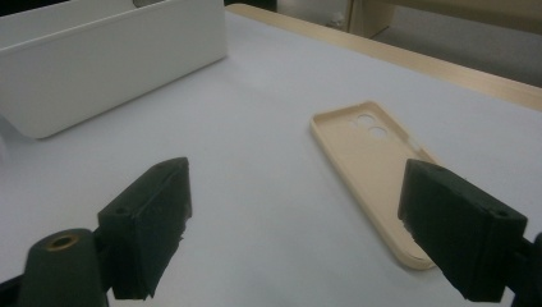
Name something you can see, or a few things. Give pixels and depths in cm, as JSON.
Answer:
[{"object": "beige case", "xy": [373, 166], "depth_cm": 24.6}]

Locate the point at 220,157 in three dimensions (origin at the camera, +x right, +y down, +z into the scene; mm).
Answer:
(-47, 4, 264)

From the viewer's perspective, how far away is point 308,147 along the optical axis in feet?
0.88

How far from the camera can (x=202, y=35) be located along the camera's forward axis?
352 mm

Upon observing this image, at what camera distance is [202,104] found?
1.066 feet

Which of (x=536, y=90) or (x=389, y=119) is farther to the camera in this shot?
(x=536, y=90)

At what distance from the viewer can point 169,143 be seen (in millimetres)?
280

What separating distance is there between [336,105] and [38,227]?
0.974 feet

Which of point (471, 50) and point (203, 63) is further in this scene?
point (471, 50)

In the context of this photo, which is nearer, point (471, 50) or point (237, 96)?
point (237, 96)

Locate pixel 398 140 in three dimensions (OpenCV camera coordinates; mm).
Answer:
(123, -13, 268)

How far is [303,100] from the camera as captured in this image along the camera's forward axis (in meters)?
0.32

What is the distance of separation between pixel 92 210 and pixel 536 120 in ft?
1.40

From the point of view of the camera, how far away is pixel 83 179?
252 mm

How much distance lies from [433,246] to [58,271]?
9.1 centimetres

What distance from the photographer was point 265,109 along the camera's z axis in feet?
1.03

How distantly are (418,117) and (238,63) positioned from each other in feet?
0.79

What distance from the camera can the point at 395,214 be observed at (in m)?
0.21
